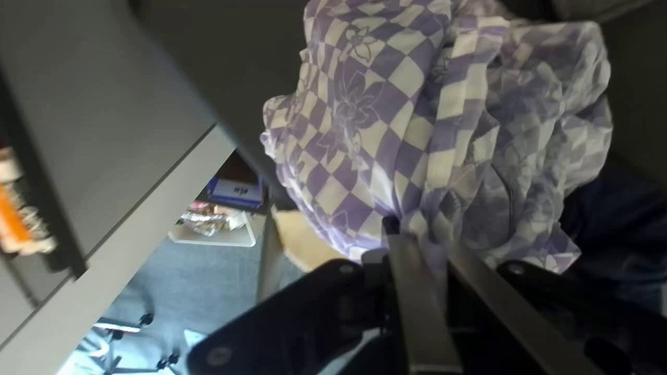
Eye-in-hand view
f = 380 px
(1) What's the distance to the point at (237, 104) from the camera position, in centimeters?
Solution: 39.4 cm.
(2) Distance from the point at (411, 262) to the point at (40, 229), in centimeters?
Solution: 34.8 cm.
(3) Which is nearest the camera out of the point at (145, 28) and the point at (31, 213)?
Solution: The point at (31, 213).
(4) depth from camera for the point at (340, 270)
Give it in centimeters.
Solution: 11.4 cm.
(5) What's the camera's distance to the point at (40, 229), in centimeters?
Solution: 32.7 cm.
(6) Depth check: which is nearer the camera, the point at (230, 59) or the point at (411, 262)?
Solution: The point at (411, 262).
(7) Based on this photo, what's the distance between the point at (230, 59) and the point at (31, 213), in centimeters?
Solution: 21.4 cm.
